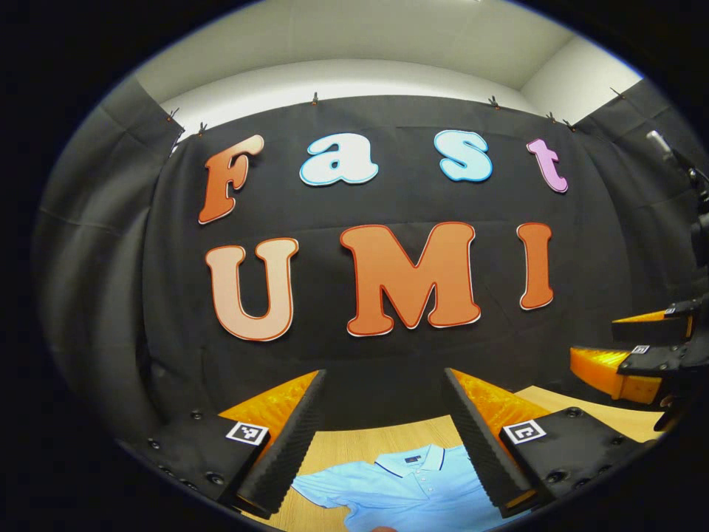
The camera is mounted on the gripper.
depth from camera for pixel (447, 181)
roughly 25.0 in
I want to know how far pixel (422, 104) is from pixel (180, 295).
roughly 46.6 in
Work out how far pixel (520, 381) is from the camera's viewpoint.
roughly 23.0 in
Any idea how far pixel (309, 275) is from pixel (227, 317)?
roughly 12.2 in
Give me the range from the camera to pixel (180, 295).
roughly 26.5 in
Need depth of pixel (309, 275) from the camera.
roughly 24.6 in
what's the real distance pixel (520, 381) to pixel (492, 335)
roughly 11.1 in
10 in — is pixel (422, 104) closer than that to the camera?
nope
